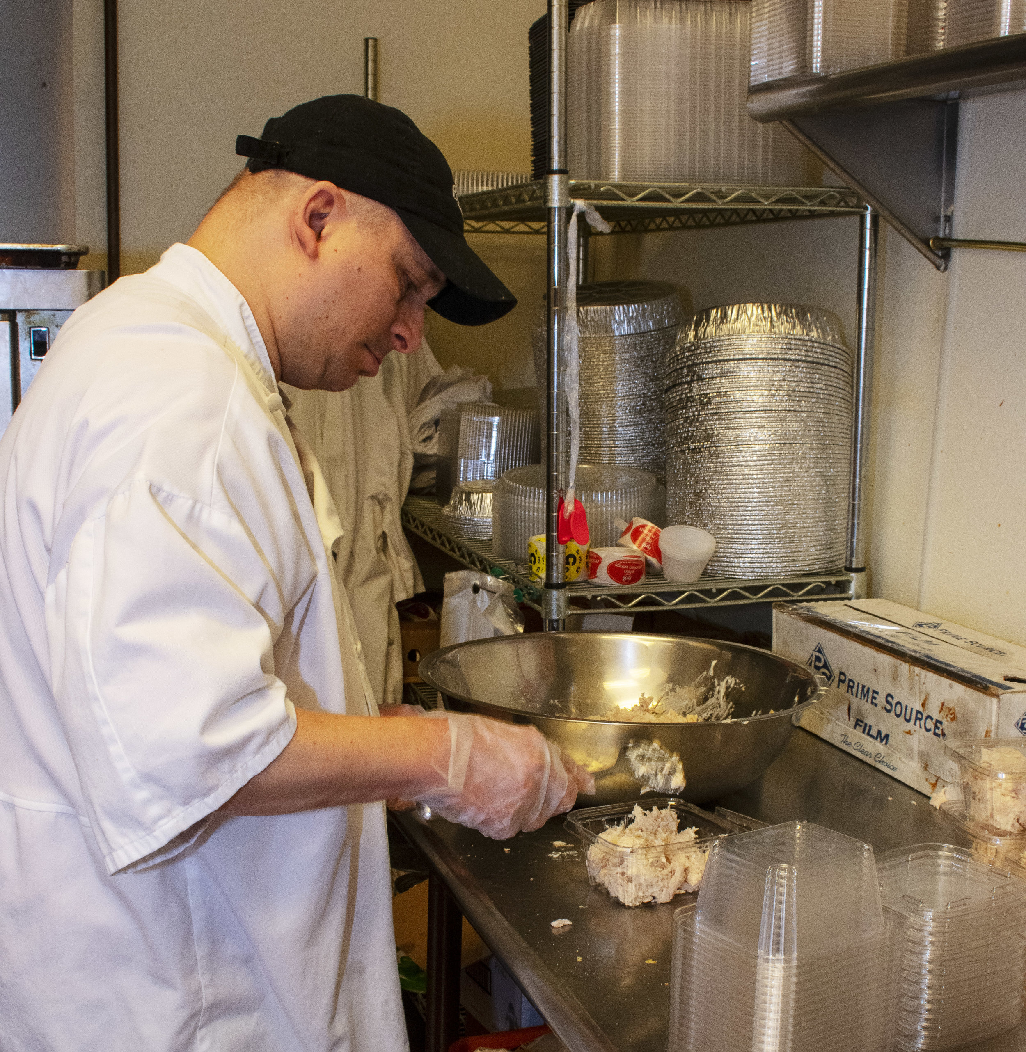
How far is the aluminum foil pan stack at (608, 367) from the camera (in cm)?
195.0
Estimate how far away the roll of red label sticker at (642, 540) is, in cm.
171.9
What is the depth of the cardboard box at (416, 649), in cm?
252.0
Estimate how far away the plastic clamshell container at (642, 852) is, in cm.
112.8
